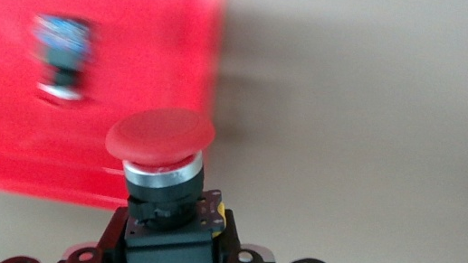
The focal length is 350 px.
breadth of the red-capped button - 43 millimetres.
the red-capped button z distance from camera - 137 millimetres.
